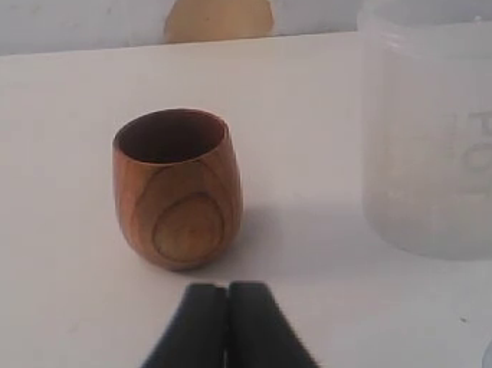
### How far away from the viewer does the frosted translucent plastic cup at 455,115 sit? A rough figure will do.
About 0.36 m

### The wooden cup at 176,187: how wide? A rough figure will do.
About 0.07 m

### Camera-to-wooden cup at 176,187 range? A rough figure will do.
About 0.37 m

